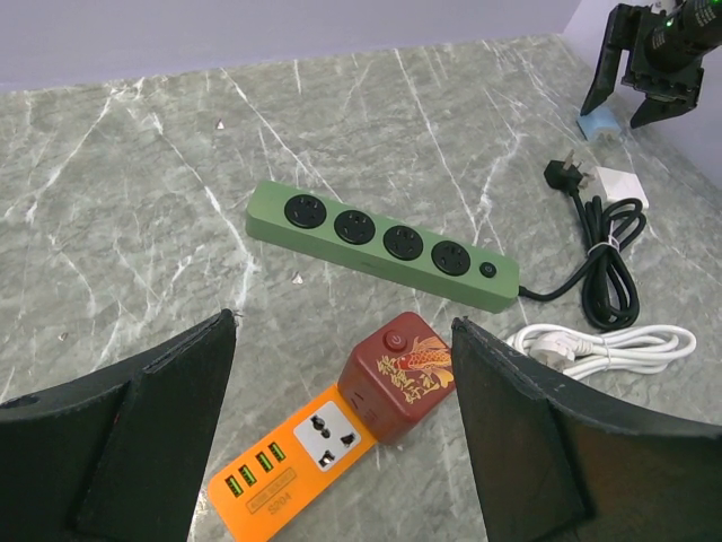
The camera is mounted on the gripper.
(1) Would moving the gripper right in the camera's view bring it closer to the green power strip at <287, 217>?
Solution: No.
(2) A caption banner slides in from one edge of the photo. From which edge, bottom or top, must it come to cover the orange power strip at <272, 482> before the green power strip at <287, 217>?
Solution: Bottom.
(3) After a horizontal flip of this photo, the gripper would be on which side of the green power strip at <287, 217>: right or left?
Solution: Left.
